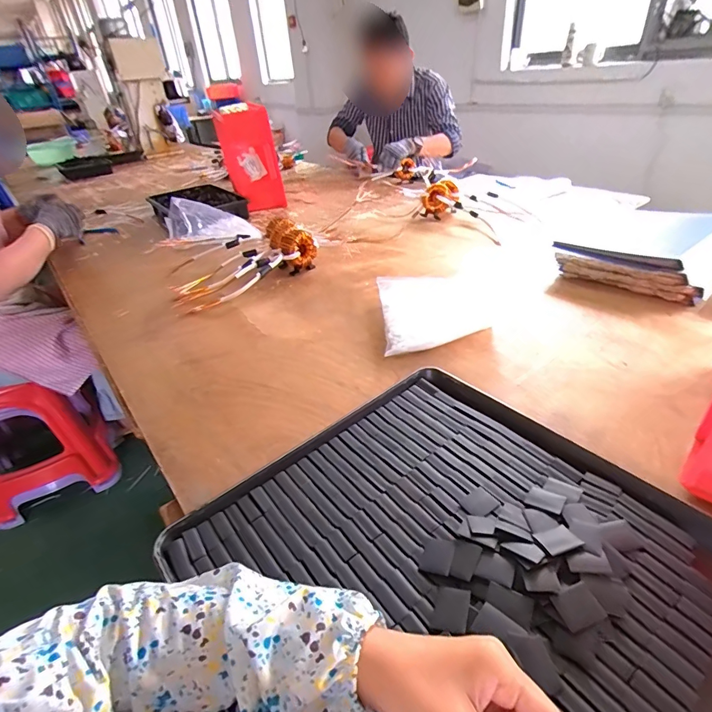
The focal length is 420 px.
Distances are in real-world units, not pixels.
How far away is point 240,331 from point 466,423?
0.430 metres

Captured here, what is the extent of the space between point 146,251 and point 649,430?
1141mm

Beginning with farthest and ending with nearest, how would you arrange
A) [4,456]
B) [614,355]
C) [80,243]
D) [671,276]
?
1. [4,456]
2. [80,243]
3. [671,276]
4. [614,355]

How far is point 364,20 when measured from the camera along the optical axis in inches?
48.93

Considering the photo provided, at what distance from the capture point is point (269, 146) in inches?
49.43

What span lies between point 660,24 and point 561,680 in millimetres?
2879

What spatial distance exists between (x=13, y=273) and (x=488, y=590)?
1.111m

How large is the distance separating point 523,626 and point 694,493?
0.239 m

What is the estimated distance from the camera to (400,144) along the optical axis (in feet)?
4.728

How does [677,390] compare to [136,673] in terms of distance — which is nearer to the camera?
[136,673]

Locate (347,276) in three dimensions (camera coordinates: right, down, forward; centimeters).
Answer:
(-1.8, -17.4, 91.0)

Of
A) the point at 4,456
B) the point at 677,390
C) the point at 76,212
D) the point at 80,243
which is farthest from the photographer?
the point at 4,456

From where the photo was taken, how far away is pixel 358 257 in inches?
38.32

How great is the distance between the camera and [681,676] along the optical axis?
0.286m

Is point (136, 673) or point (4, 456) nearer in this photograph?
point (136, 673)

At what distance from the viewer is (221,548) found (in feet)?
1.287

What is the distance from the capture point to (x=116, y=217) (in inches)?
52.17

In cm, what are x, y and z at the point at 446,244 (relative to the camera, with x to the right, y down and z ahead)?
(22.2, -27.6, 102.6)

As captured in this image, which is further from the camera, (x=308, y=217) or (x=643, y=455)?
(x=308, y=217)

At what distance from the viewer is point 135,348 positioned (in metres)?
0.725

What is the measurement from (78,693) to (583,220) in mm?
1444

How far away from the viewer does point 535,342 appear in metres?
0.656

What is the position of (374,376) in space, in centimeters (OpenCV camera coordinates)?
(2.8, 3.0, 62.2)
